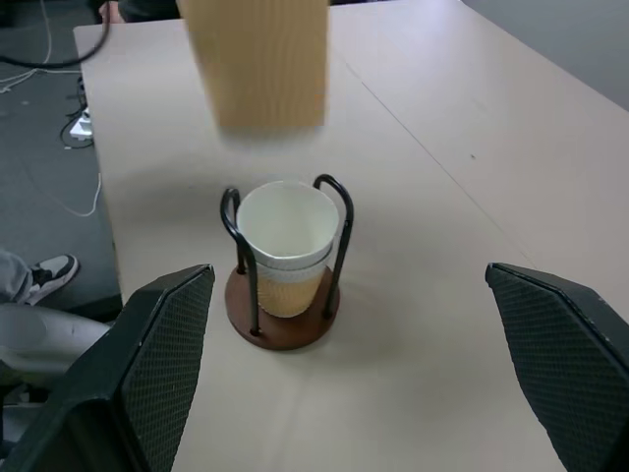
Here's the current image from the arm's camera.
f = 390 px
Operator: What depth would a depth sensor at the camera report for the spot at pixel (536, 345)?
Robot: 8.1 cm
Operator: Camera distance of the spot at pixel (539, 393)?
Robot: 8.1 cm
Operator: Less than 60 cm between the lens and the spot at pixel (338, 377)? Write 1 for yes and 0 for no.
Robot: 1
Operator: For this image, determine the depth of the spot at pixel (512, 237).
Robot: 43.1 cm
